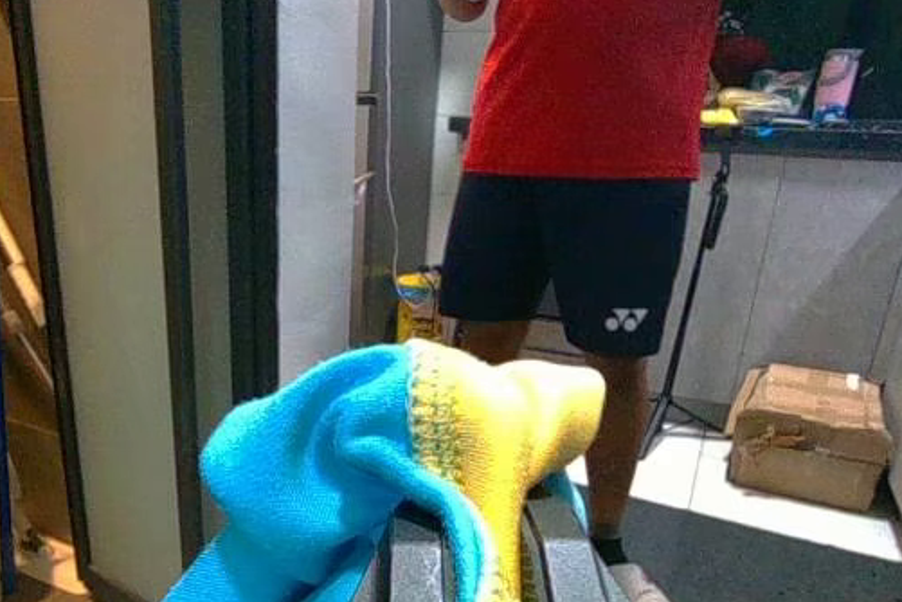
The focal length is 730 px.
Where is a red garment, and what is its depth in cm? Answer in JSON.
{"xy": [593, 78], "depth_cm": 96.7}
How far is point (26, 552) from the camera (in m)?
1.33
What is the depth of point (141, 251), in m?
0.91
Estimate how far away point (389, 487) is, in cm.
9.4
